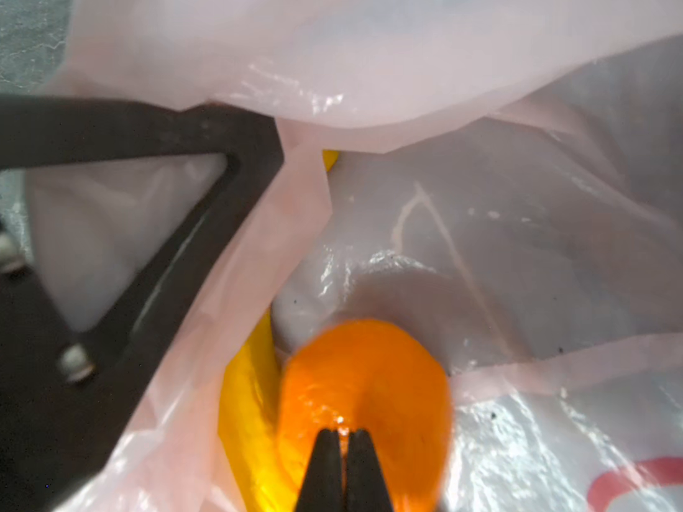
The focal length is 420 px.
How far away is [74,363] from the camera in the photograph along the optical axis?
0.074 m

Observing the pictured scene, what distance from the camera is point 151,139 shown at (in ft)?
0.265

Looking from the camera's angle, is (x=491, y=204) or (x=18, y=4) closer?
(x=491, y=204)

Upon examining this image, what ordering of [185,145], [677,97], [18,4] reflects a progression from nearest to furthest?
[185,145] < [677,97] < [18,4]

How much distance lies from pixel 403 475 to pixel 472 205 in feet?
0.259

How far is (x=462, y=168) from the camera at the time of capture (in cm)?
14.1

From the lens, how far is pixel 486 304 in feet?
0.462

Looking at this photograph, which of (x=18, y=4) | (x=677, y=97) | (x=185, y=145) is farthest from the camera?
(x=18, y=4)

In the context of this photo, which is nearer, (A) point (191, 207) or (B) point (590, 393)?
(A) point (191, 207)

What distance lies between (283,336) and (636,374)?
11.9 centimetres

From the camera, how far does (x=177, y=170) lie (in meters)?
0.092

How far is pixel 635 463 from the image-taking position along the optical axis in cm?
12.8

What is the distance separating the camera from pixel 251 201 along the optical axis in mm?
107

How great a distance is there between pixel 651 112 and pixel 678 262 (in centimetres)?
4.2

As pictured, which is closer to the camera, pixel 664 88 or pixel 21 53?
pixel 664 88

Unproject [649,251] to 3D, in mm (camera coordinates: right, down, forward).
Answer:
(91, -2, 122)

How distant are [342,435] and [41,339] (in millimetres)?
77

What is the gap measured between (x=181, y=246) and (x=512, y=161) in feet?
0.342

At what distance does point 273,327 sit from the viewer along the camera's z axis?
17.1 cm

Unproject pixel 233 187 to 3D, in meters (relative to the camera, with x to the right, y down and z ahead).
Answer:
(-0.026, -0.016, 0.101)

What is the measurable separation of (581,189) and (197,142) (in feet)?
0.370

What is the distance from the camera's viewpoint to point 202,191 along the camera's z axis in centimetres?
9.9

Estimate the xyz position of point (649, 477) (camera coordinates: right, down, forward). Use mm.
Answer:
(89, 59, 127)
